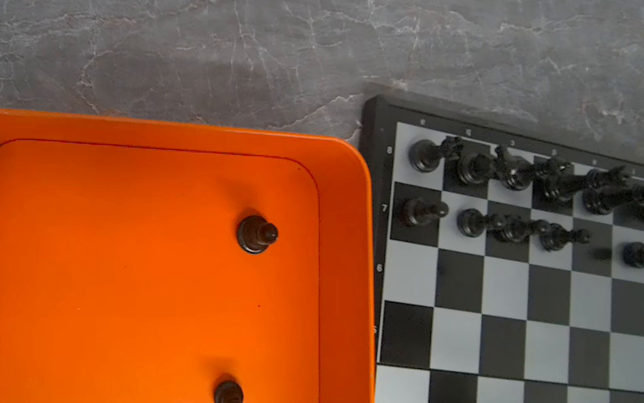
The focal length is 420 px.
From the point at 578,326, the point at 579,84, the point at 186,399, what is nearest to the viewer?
the point at 186,399

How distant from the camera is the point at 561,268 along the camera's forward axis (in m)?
0.31

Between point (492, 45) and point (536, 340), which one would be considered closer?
point (536, 340)

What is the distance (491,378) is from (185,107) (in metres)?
0.23

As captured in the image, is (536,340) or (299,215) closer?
(299,215)

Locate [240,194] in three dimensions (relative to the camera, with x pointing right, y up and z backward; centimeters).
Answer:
(-4.6, 0.3, -23.1)

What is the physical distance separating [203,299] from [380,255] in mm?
101

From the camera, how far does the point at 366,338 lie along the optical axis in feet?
0.65

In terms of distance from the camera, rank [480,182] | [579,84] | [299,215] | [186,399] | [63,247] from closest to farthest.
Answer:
[63,247] < [186,399] < [299,215] < [480,182] < [579,84]

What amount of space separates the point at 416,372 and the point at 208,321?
0.393 ft

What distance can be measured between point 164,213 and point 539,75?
0.899ft

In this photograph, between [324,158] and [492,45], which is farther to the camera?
[492,45]

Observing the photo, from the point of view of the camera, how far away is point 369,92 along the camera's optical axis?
10.95 inches

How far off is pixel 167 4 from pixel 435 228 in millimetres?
197

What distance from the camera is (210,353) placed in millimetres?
216

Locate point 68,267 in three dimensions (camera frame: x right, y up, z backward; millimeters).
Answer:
(-127, -32, -188)

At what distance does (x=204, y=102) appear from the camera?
0.23 metres

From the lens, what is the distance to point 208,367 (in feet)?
0.71

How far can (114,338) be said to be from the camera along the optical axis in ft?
0.64

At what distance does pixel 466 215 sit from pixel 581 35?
0.579 ft

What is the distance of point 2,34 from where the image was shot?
184 millimetres

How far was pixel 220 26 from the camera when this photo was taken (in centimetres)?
23.8

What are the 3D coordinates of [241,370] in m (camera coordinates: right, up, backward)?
(-0.044, -0.085, -0.223)
